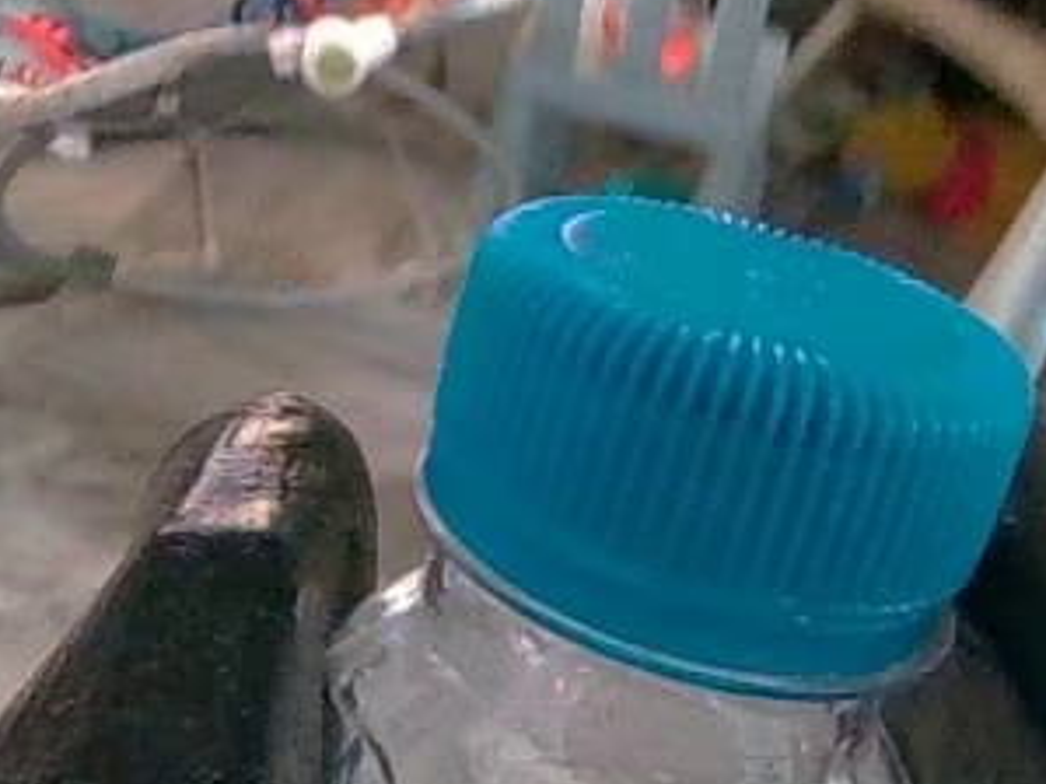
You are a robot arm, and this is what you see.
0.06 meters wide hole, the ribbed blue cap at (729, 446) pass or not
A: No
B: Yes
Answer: B
